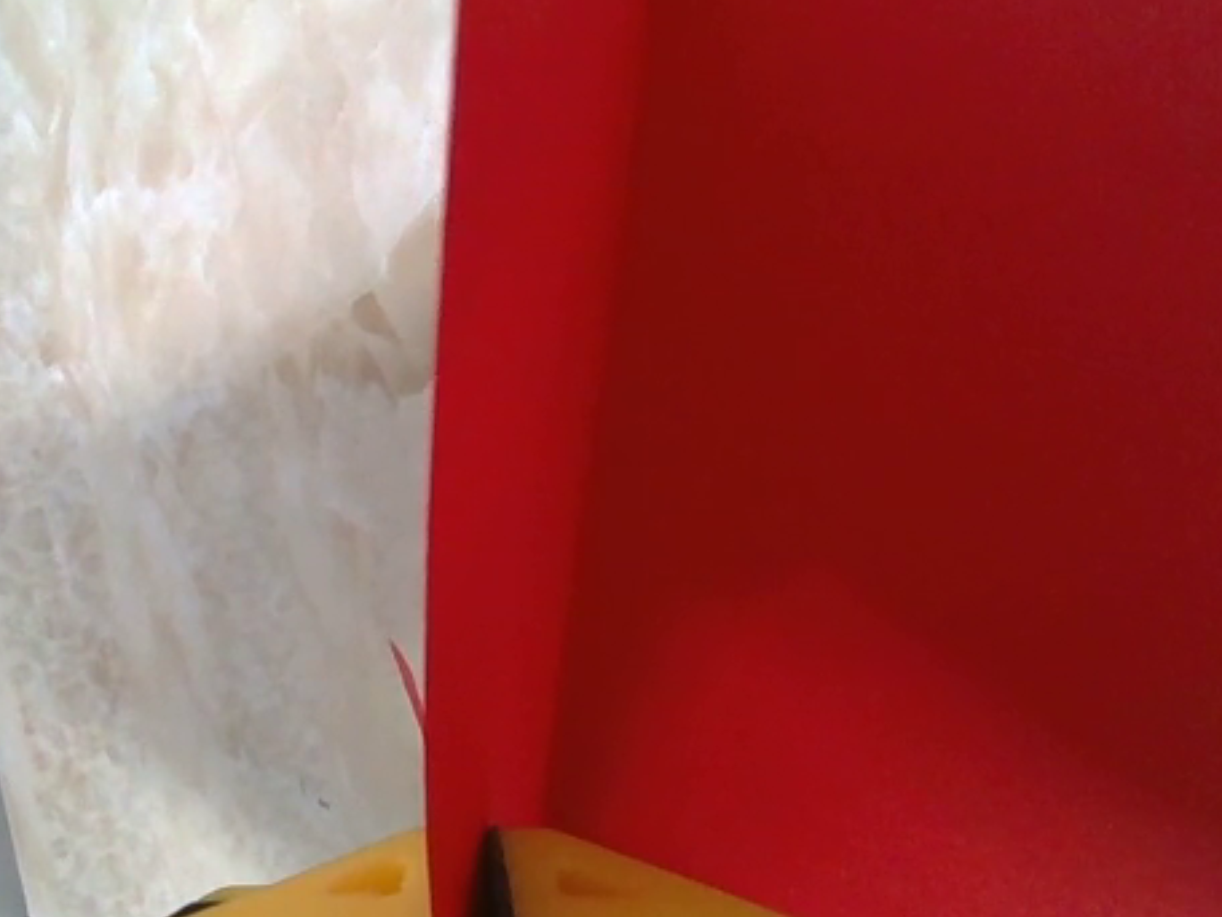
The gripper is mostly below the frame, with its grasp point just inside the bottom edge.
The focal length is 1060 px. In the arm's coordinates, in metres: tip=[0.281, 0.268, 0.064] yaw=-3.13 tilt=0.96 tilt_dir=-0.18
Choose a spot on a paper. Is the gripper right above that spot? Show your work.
Paper: pixel (907, 497)
Where the gripper would land: (806, 722)
Gap right in the picture ≈ 0.007 m
Gap up in the picture ≈ 0.028 m
Picture right, in the arm's axes = (cos(yaw), sin(yaw)) = (cos(-3.13), sin(-3.13)) = (-1.000, -0.012)
Picture up, in the arm's axes = (-sin(yaw), cos(yaw)) = (0.012, -1.000)
Move = gap right × picture right + gap up × picture up = 0.007 × (-1.000, -0.012) + 0.028 × (0.012, -1.000) = (-0.007, -0.028) m
Target = tip + move = (0.281, 0.268) + (-0.007, -0.028) = (0.274, 0.240) m
Length of the move = √((-0.007)² + (-0.028)²) = 0.029 m
Lined up (within 0.02 m)? 0.029 ≥ 0.02, so no
